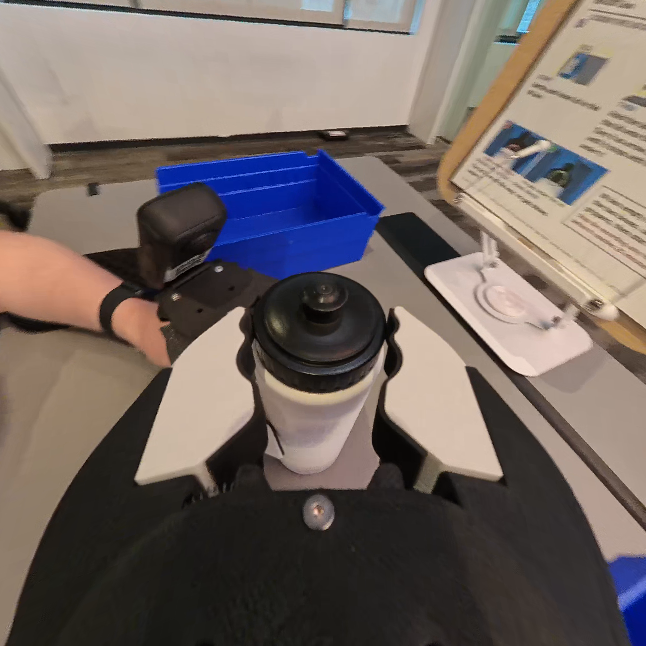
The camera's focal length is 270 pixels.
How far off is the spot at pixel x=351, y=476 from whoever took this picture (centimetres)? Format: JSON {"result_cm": 27.3}
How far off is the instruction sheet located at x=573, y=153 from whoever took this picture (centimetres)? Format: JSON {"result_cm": 27.0}
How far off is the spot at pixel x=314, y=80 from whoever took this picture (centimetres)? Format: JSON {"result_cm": 242.0}
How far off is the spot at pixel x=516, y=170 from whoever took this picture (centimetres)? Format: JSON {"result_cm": 30.9}
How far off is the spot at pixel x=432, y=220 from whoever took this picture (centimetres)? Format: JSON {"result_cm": 57.7}
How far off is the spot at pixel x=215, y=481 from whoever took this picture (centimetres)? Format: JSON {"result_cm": 6.5}
